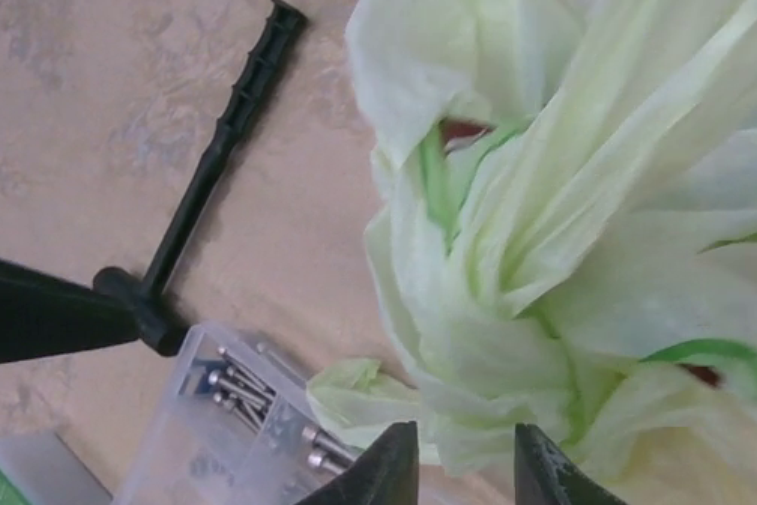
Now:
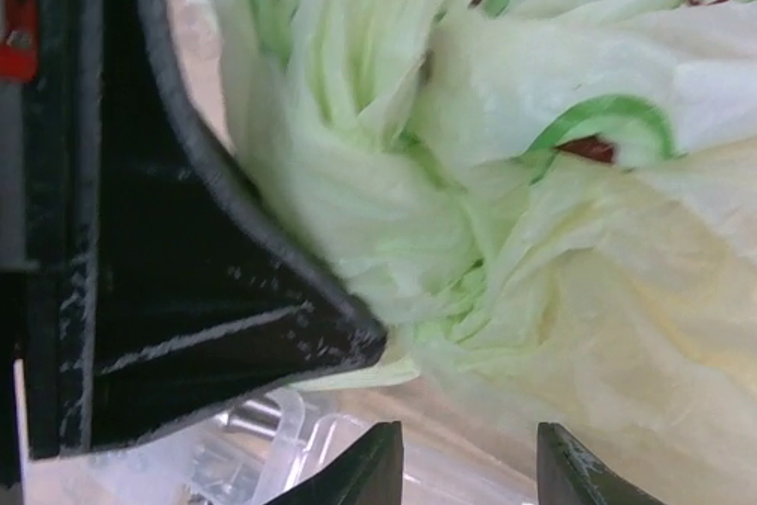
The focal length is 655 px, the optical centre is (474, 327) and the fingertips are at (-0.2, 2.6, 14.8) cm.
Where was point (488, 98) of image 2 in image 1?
[618, 302]
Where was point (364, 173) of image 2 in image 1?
[496, 338]
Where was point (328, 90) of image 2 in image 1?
[480, 276]
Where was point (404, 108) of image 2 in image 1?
[542, 298]
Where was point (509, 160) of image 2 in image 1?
[629, 358]
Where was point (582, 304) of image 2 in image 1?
[669, 464]
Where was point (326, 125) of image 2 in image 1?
[472, 298]
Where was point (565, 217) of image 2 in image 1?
[668, 401]
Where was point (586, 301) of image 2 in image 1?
[673, 463]
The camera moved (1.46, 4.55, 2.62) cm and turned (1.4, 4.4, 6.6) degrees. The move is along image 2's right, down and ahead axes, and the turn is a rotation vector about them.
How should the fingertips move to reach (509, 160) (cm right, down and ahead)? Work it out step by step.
Same point in image 1: (629, 358)
Lens distortion: small
Corrected for the turn = (629, 358) rotated by (-1.4, -4.4, -6.6) degrees = (580, 359)
Parallax in y = 359 - 160 = 199 px
Pixels from centre = 359 - 327 = 32 px
Depth = (focal length * move down - pixels from centre * move ahead) / parallax = (655 * 4.55 - 32 * 2.62) / 199 = (2980.25 - 83.84) / 199 = 2896.41 / 199 = 14.6 cm
Right of the camera = (x - centre x) * depth / focal length = (509 - 474) * 14.6 / 655 = 0.8 cm
Down from the camera = (y - centre y) * depth / focal length = (160 - 327) * 14.6 / 655 = -3.7 cm
From the fingertips = (right, down, depth) - fingertips = (0.8, -3.7, 14.6) - (-0.2, 2.6, 14.8) = (1.0, -6.3, -0.2) cm
Between the fingers? no
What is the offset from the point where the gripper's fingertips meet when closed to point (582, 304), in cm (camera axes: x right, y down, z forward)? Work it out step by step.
Same point in image 1: (669, 464)
Lens distortion: small
Corrected for the turn = (669, 464) rotated by (-1.4, -4.4, -6.6) degrees = (631, 458)
Parallax in y = 458 - 304 = 154 px
Pixels from centre = 458 - 327 = 131 px
Depth = (focal length * move down - pixels from centre * move ahead) / parallax = (655 * 4.55 - 131 * 2.62) / 154 = (2980.25 - 343.22) / 154 = 2637.03 / 154 = 17.1 cm
Right of the camera = (x - centre x) * depth / focal length = (582 - 474) * 17.1 / 655 = 2.8 cm
Down from the camera = (y - centre y) * depth / focal length = (304 - 327) * 17.1 / 655 = -0.6 cm
From the fingertips = (right, down, depth) - fingertips = (2.8, -0.6, 17.1) - (-0.2, 2.6, 14.8) = (3.0, -3.2, 2.3) cm
Between the fingers? no
